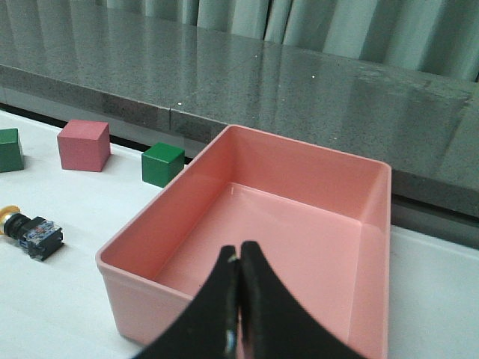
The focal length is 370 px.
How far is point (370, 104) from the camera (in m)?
0.748
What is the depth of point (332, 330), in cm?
38.7
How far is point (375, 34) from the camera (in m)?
1.057
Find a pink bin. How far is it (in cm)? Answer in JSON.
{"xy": [378, 224], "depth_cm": 43.4}
